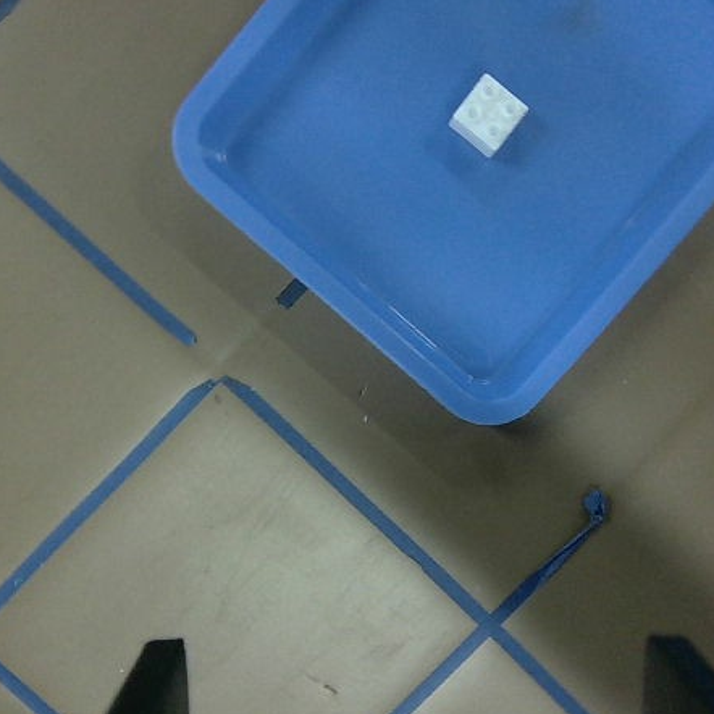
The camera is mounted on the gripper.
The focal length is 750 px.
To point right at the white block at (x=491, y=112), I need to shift 7 centimeters right and 19 centimeters up.
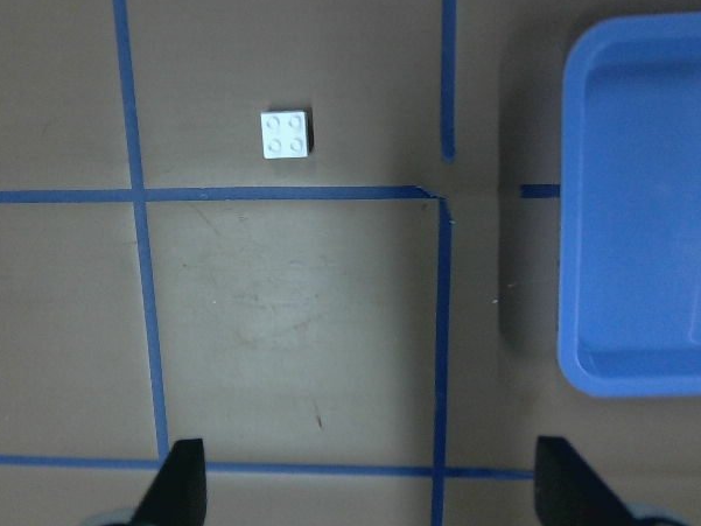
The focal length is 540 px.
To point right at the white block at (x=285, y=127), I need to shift 5 centimeters left and 12 centimeters up.
